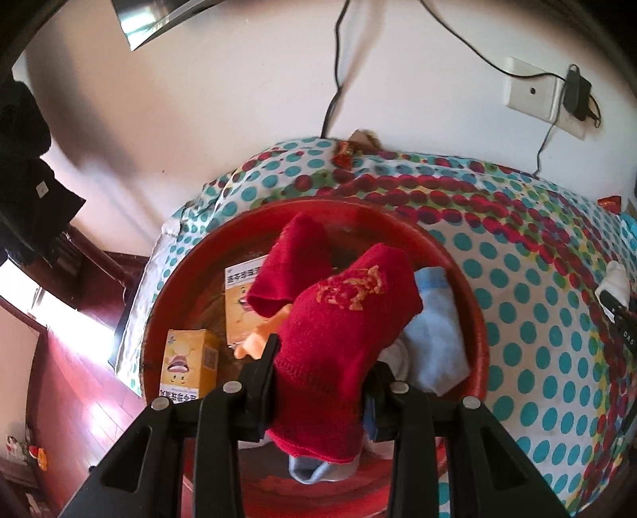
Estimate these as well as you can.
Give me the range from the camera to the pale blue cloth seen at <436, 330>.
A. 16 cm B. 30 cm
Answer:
A. 16 cm
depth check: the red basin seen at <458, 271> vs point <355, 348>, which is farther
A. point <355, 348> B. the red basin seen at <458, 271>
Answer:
B. the red basin seen at <458, 271>
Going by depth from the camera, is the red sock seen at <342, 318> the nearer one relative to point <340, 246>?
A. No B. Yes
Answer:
B. Yes
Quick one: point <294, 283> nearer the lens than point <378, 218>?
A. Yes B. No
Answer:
A. Yes
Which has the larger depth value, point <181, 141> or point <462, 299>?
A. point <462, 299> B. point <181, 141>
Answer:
B. point <181, 141>
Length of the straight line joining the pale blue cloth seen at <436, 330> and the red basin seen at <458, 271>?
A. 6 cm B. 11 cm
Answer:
A. 6 cm
